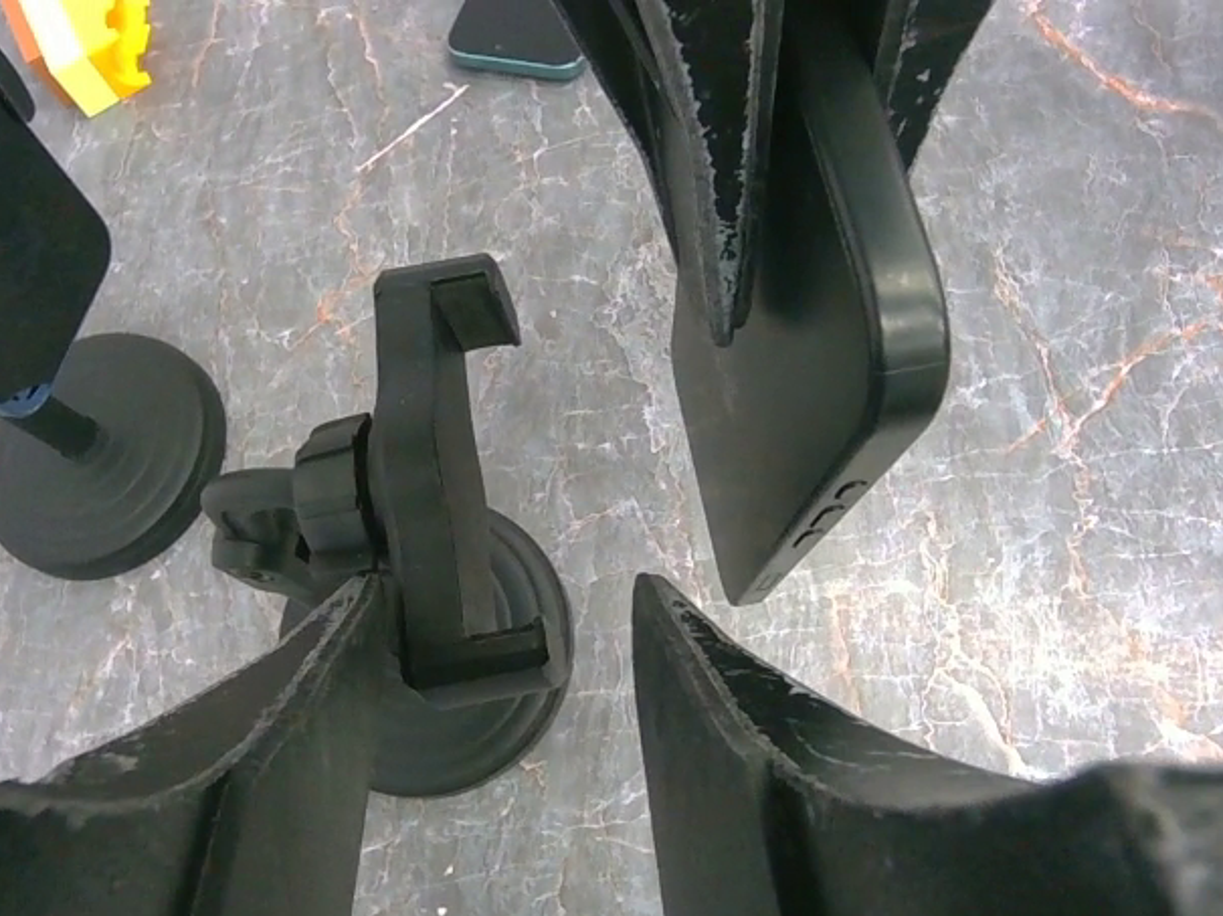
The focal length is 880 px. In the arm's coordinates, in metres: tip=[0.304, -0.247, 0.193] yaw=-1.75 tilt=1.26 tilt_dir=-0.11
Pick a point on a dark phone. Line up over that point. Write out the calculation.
Dark phone: at (811, 399)
Where the gripper would land: (513, 597)
Offset right in the picture ~ 0.047 m
Offset up in the picture ~ 0.011 m
Picture right, in the arm's axes = (cos(yaw), sin(yaw)) = (cos(-1.75), sin(-1.75)) = (-0.178, -0.984)
Picture up, in the arm's axes = (-sin(yaw), cos(yaw)) = (0.984, -0.178)
Move = offset right * picture right + offset up * picture up = 0.047 * (-0.178, -0.984) + 0.011 * (0.984, -0.178) = (0.002, -0.048) m
Target = tip + move = (0.304, -0.247) + (0.002, -0.048) = (0.306, -0.295) m
Length of the move = sqrt(0.002**2 + (-0.048)**2) = 0.048 m
Lined up to begin with (within 0.02 m)? 0.048 >= 0.02, so no
